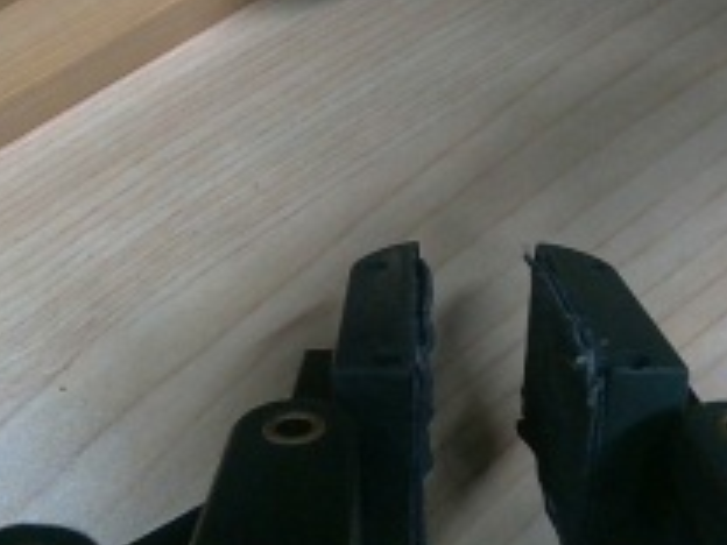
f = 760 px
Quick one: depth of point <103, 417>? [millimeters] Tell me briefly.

Point <103, 417> is at a depth of 126 mm.

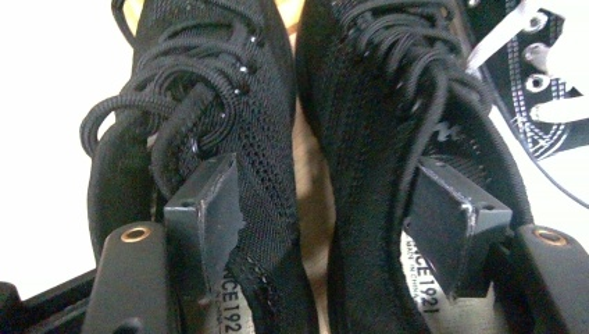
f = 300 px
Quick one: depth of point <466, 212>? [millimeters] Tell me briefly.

Point <466, 212> is at a depth of 71 mm.

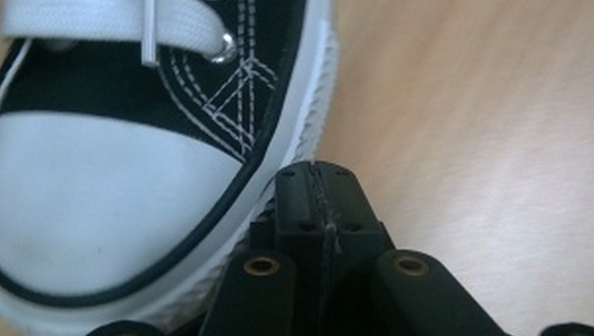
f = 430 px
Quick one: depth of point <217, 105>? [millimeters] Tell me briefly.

Point <217, 105> is at a depth of 114 mm.

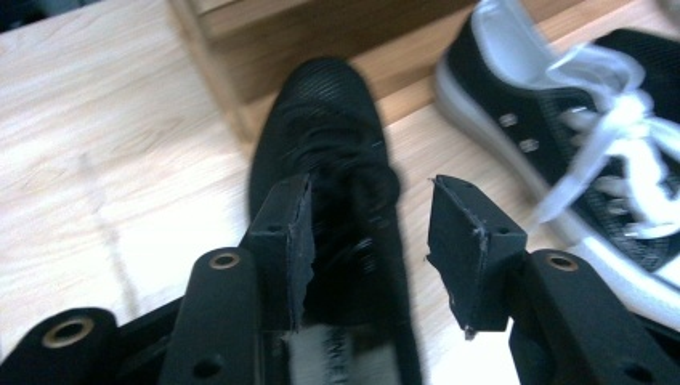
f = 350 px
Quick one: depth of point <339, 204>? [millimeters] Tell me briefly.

Point <339, 204> is at a depth of 163 mm.

